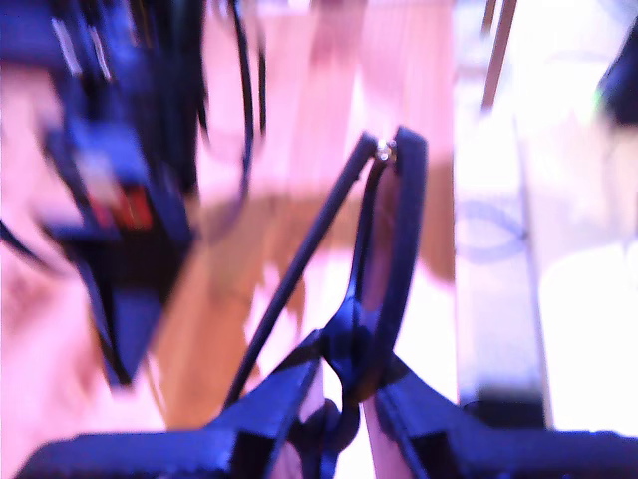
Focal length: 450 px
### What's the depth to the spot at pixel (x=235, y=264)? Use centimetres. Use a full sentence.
The image puts the spot at pixel (x=235, y=264) at a depth of 32.1 cm.

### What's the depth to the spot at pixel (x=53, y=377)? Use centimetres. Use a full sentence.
The image puts the spot at pixel (x=53, y=377) at a depth of 29.8 cm.

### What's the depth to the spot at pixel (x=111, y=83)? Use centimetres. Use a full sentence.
The image puts the spot at pixel (x=111, y=83) at a depth of 17.8 cm.

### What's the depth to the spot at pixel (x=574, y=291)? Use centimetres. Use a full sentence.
The image puts the spot at pixel (x=574, y=291) at a depth of 27.3 cm.

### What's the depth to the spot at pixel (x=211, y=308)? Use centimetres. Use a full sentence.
The image puts the spot at pixel (x=211, y=308) at a depth of 30.7 cm.

